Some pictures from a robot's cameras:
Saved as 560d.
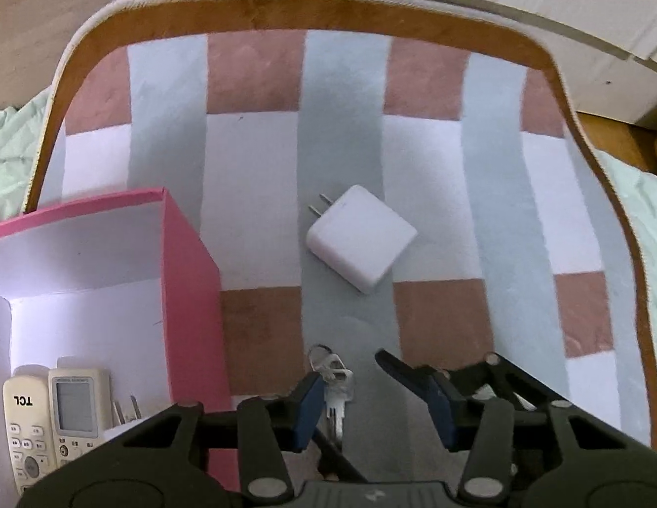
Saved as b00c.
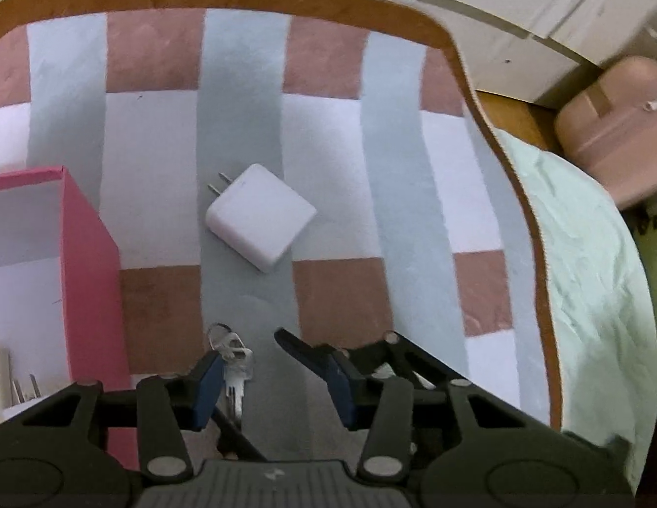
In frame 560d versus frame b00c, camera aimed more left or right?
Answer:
left
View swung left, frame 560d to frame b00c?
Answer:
no
